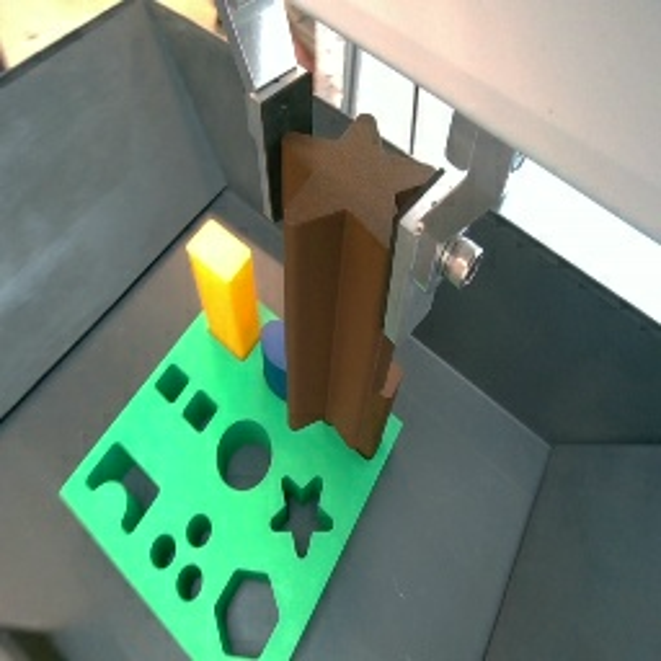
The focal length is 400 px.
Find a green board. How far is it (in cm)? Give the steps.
Location: (166, 491)
Endpoints: (105, 437), (337, 561)
Size in the image = sqrt((337 - 105)^2 + (561 - 437)^2) = 263 px
True size ≈ 23.3 cm
Depth = focal length * true size / size in the image = 400 * 23.3 / 263 = 35.4 cm
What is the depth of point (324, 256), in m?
0.136
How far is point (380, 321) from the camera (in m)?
0.141
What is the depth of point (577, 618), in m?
0.330
